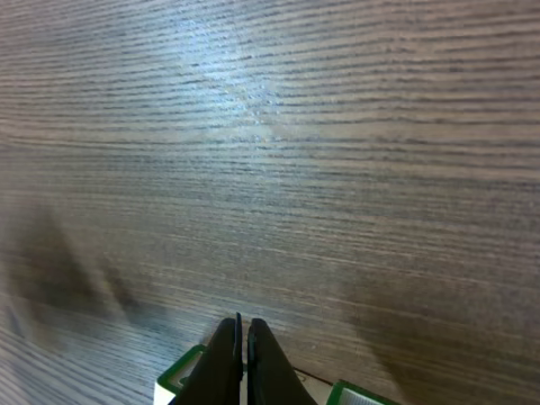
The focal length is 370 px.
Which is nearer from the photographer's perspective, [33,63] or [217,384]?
[217,384]

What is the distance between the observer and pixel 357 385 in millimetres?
134

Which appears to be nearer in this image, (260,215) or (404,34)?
(404,34)

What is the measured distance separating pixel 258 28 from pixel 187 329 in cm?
12.7

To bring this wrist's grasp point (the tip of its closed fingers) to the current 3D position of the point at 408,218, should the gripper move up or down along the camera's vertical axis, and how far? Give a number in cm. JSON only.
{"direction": "up", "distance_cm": 2.9}

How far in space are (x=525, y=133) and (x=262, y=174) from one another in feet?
0.261

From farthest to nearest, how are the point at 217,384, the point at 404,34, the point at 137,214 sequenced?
the point at 137,214 > the point at 404,34 > the point at 217,384

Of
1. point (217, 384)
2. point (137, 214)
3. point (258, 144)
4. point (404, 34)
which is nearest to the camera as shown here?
point (217, 384)

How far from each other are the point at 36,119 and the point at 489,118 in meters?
0.200

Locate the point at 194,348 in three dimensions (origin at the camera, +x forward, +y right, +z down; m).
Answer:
(0.157, -0.033, 0.063)

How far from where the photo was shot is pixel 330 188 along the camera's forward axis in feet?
0.416

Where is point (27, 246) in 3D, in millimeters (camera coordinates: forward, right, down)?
(202, -141, 26)

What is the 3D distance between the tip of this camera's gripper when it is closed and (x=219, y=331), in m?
0.014

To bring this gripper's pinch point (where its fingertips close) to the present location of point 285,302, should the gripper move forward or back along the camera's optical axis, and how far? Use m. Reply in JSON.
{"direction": "forward", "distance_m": 0.046}

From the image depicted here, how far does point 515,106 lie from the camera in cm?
10.3

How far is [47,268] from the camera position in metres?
0.197

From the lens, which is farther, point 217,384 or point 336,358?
point 336,358

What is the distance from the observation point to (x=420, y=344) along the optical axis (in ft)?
0.404

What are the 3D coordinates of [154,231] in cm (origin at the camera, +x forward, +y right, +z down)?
(16.1, -5.2, 1.3)

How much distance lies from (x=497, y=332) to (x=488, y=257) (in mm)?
23

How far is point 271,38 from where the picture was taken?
0.126 metres

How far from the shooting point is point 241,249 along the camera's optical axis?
14.4cm

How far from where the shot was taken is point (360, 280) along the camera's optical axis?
12.7cm

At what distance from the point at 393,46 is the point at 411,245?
0.202ft

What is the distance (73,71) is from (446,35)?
15.6cm

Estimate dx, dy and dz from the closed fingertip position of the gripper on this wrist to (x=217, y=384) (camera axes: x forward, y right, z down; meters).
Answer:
(-0.034, -0.002, -0.004)

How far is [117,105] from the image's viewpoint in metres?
0.159
